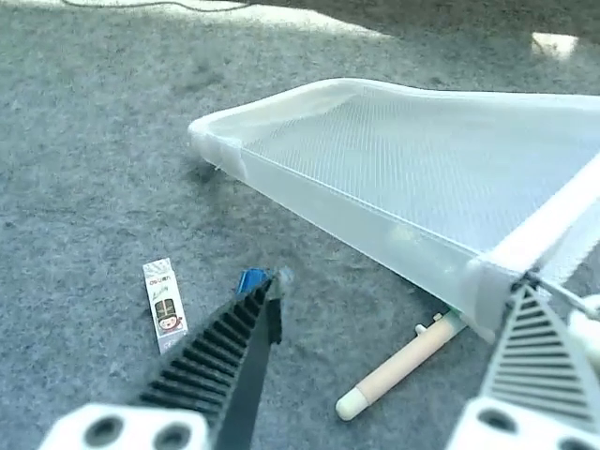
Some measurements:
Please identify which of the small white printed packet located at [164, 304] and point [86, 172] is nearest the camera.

The small white printed packet located at [164, 304], by the look of it.

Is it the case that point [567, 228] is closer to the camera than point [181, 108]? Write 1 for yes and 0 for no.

1

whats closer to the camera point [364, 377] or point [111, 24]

Point [364, 377].

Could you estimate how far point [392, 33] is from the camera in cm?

Around 34.5 centimeters.

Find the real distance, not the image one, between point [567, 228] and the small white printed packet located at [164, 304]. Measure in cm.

My estimate is 18.5 centimeters.

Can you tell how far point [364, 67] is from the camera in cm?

32.5 centimeters or so.

